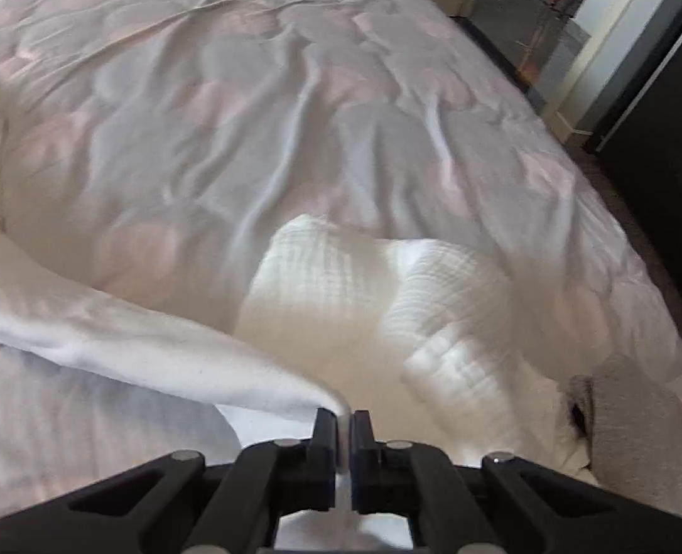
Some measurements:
How far away does pixel (562, 219) sit from the point where this was shot? Its depth is about 18.9 inches.
Estimate the distance between the camera and pixel (129, 129). Somewhere near 15.3 inches.
how far away is pixel (339, 14) from the camera in this shot 24.3 inches or so.
Distance from camera: which is greater, pixel (639, 427) or pixel (235, 67)? It's pixel (235, 67).
How far into the scene is pixel (503, 247), counting from the camera? It's 16.9 inches away.
What's the camera's distance to pixel (507, 164)? I'd say 20.0 inches.
What's the as-the-crow-flies distance from pixel (507, 164) to pixel (129, 129)? approx 15.8 inches
